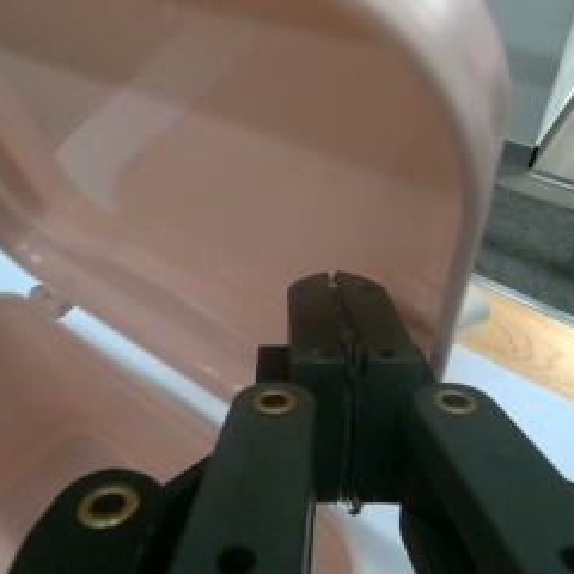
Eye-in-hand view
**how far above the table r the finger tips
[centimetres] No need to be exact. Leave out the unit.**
22

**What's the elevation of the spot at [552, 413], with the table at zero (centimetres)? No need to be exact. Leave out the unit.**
0

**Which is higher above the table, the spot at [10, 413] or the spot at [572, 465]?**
spot at [10, 413]

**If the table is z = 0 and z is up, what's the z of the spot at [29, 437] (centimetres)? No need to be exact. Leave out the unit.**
2

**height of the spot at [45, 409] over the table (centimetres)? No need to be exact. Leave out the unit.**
4

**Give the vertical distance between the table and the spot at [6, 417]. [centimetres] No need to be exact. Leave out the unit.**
5

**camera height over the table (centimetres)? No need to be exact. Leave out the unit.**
30

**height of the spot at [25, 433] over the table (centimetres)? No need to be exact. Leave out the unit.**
3

